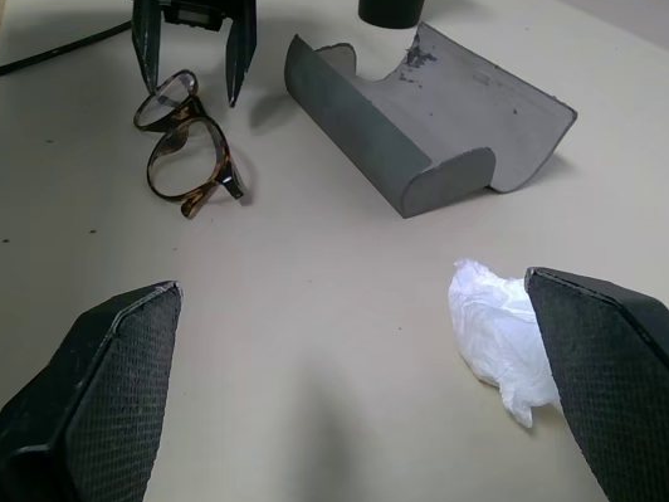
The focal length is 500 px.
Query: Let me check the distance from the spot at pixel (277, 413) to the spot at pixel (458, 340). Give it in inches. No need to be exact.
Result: roughly 3 inches
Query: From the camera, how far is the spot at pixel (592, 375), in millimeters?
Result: roughly 80 millimeters
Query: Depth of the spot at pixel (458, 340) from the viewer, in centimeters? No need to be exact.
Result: roughly 20 centimeters
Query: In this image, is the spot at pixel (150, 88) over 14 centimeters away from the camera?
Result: yes
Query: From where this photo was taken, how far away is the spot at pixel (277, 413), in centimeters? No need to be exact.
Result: roughly 17 centimeters
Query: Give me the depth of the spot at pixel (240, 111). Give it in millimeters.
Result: roughly 325 millimeters
